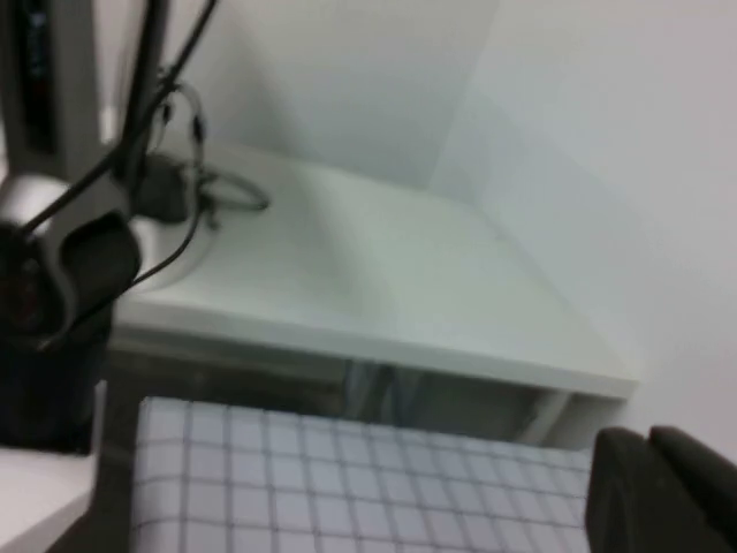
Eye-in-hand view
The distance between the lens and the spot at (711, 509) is 9.0 centimeters.
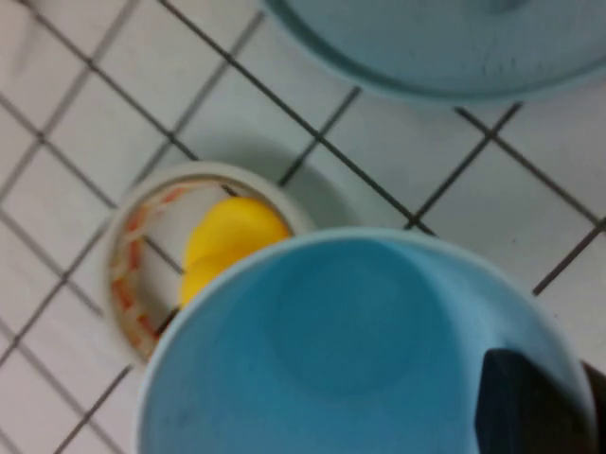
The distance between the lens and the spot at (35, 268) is 28.3 centimeters.
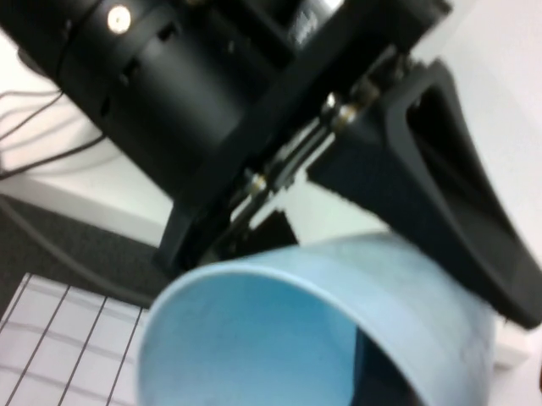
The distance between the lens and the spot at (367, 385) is 8.3 centimeters.
